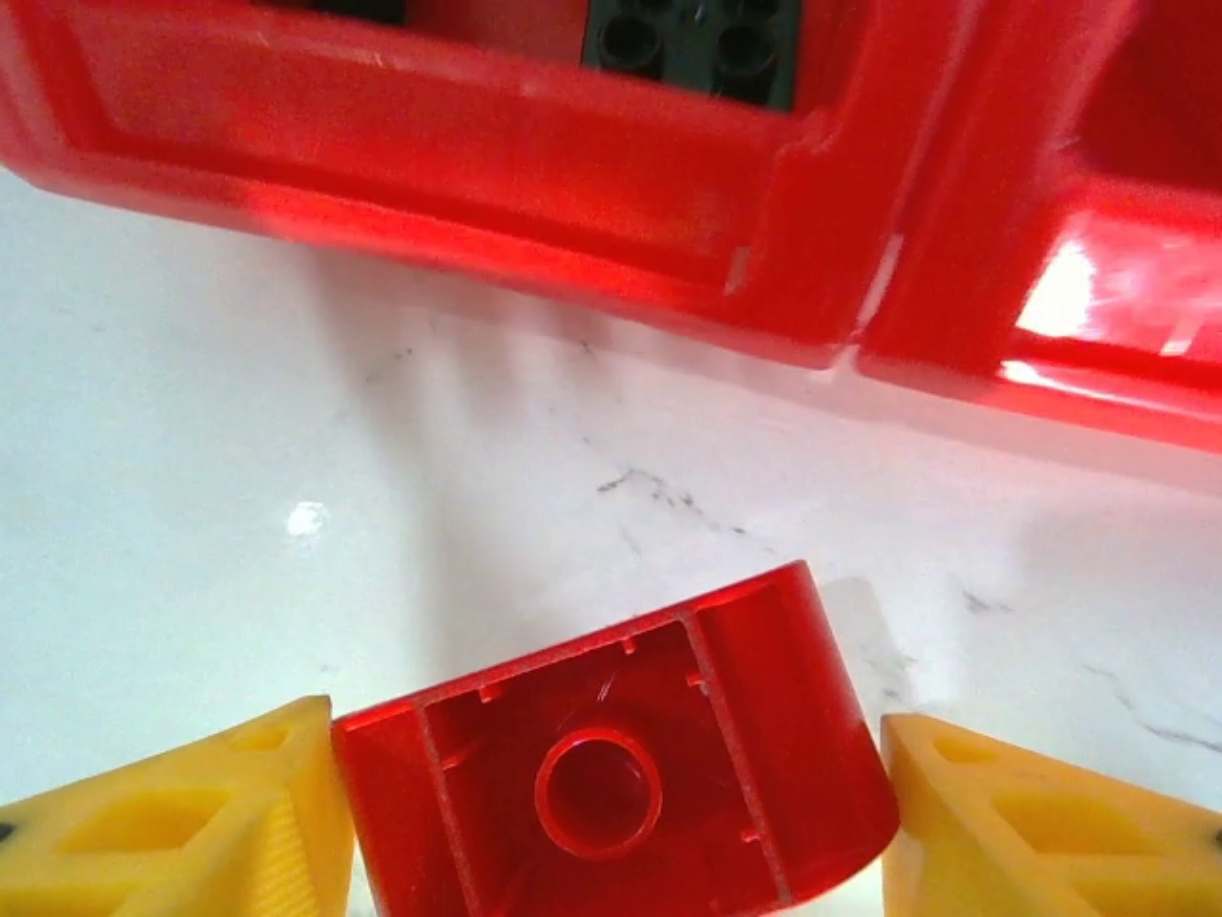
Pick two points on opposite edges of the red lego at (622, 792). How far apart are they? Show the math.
Real size ~ 5.6 cm
Opposite edges: (372, 879), (860, 711)
Size in the image = sqrt((860 - 372)**2 + (879 - 711)**2) = 516 px
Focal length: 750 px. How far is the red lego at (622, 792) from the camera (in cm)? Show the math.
Distance = focal length * real size / size in the image = 750 * 5.6 / 516 = 8.1 cm
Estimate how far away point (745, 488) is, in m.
0.120
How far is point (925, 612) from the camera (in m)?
0.116
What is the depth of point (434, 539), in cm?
12.2
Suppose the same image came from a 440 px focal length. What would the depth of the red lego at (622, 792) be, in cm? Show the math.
Distance = focal length * real size / size in the image = 440 * 5.6 / 516 = 4.8 cm
